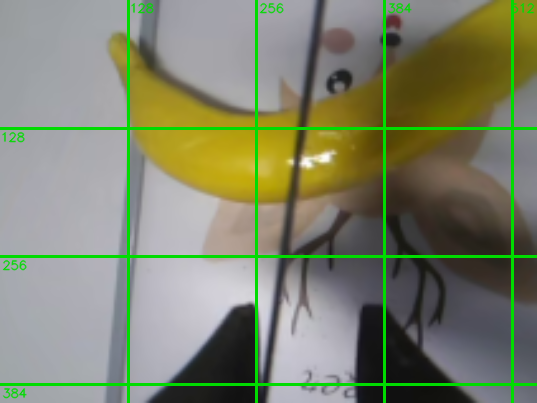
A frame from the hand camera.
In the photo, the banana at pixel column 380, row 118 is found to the right of the gripper.
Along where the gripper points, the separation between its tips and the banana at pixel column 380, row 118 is 7.6 cm.
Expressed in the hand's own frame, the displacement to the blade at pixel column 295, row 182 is 0.4 cm to the left, 1.6 cm up and 7.8 cm forward.
